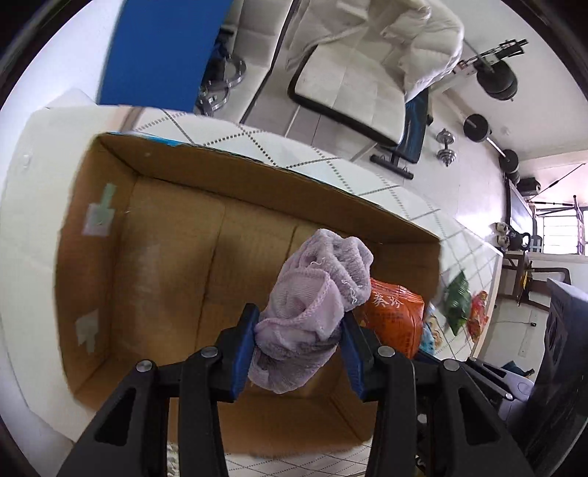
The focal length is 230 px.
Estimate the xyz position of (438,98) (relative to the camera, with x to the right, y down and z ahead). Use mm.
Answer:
(1233, -1302, 1313)

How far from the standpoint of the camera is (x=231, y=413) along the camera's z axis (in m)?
0.202

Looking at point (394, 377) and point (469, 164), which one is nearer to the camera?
point (394, 377)

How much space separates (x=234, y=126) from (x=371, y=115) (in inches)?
23.56

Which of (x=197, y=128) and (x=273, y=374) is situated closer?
(x=273, y=374)

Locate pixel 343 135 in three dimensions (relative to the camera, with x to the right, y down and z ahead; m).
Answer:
(0.254, -0.612, 1.080)

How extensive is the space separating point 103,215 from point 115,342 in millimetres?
165

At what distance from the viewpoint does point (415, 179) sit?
1214 millimetres

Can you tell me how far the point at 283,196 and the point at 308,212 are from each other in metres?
0.040

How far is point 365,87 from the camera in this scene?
0.629m

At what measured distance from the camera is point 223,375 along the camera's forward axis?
0.068m

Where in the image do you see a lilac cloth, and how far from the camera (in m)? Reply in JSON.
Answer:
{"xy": [312, 312], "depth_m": 0.096}

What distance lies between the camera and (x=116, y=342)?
0.202 meters

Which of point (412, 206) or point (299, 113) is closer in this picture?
point (412, 206)

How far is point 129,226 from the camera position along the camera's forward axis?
209mm

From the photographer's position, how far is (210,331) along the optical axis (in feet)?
0.790

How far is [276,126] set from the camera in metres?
0.978

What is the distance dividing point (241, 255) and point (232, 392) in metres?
0.194
